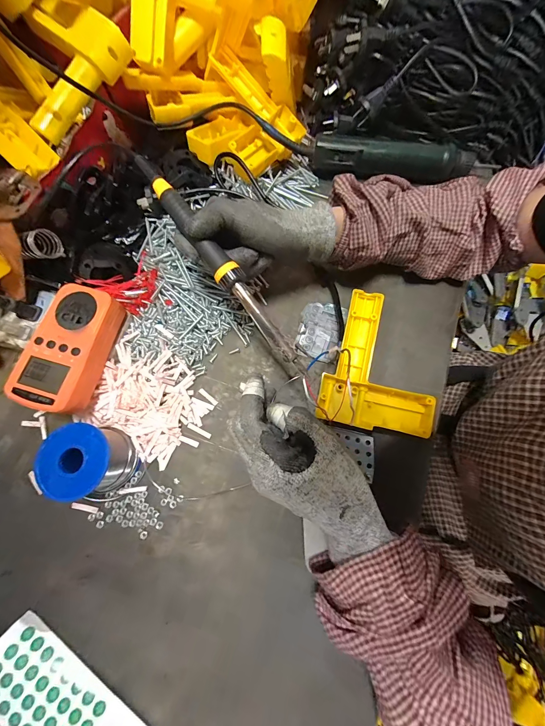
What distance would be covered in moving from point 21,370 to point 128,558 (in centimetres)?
21.3

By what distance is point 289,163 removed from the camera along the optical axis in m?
0.41

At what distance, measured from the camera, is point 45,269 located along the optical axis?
34.2cm

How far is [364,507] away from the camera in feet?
0.68

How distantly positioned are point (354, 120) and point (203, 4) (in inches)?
8.84

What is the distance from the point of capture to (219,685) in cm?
25.3

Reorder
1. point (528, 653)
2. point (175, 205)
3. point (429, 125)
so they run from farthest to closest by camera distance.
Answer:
point (528, 653) > point (429, 125) > point (175, 205)

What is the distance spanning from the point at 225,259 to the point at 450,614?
32.5cm

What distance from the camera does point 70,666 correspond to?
0.832ft

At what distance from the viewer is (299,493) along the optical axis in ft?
0.65

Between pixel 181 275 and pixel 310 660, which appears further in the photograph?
pixel 181 275

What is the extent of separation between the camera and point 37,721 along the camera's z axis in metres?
0.23

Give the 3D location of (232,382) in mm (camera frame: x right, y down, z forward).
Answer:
(-47, 23, 331)

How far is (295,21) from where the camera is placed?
0.34 m

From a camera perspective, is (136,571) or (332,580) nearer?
(332,580)

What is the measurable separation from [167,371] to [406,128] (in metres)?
0.48

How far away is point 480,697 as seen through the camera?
195mm

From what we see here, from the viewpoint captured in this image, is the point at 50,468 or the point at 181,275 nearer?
the point at 50,468

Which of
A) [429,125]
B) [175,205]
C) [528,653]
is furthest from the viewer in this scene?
[528,653]

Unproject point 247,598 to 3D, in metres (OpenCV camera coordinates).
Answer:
(-0.024, 0.228, 0.272)

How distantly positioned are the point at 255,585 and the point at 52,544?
0.21m

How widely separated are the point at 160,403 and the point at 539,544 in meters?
0.35

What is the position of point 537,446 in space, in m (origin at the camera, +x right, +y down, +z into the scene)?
(0.201, 0.063, 0.214)
